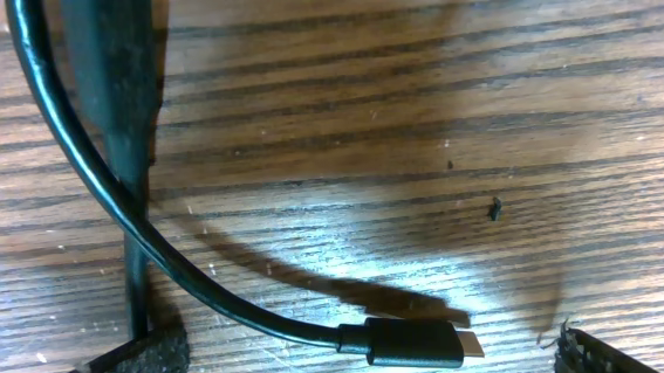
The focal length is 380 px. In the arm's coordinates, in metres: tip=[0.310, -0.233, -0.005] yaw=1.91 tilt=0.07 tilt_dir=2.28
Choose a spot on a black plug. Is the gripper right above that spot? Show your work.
Black plug: at (409, 343)
Going straight down, the gripper lands at: (372, 345)
Gap right in the picture ≈ 0.008 m
Gap up in the picture ≈ 0.006 m
Picture right, in the arm's axes = (cos(yaw), sin(yaw)) = (cos(1.91), sin(1.91)) = (-0.333, 0.943)
Picture up, in the arm's axes = (-sin(yaw), cos(yaw)) = (-0.943, -0.333)
Move = gap right · picture right + gap up · picture up = 0.008 · (-0.333, 0.943) + 0.006 · (-0.943, -0.333) = (-0.008, 0.006) m
New position = tip + move = (0.310, -0.233) + (-0.008, 0.006) = (0.302, -0.227) m
Distance to move = √((-0.008)² + 0.006²) = 0.010 m
Lined up (within 0.02 m)? 0.010 < 0.02, so yes
